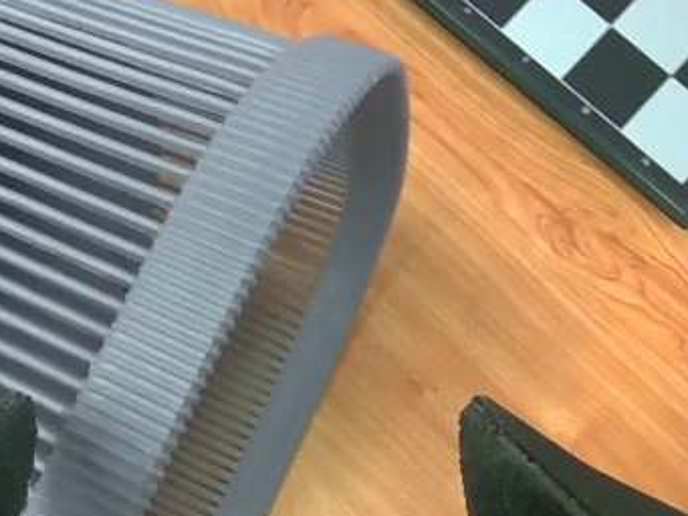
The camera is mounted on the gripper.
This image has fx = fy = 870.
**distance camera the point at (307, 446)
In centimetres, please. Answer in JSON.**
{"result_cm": 39.0}

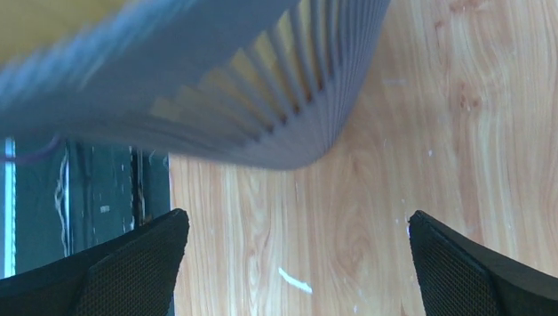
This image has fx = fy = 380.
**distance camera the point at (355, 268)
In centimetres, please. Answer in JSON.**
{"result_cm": 32.1}

